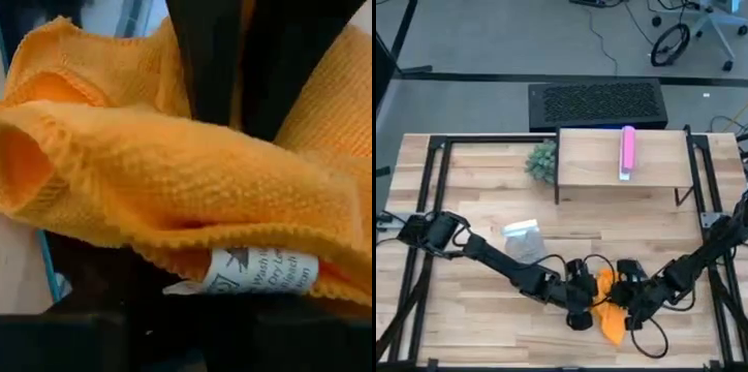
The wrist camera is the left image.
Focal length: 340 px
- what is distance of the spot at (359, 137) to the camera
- 10.4 centimetres
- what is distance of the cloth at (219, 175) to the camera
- 6.3 centimetres
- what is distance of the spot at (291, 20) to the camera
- 8.8 centimetres
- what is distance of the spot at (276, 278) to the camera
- 6.4 centimetres
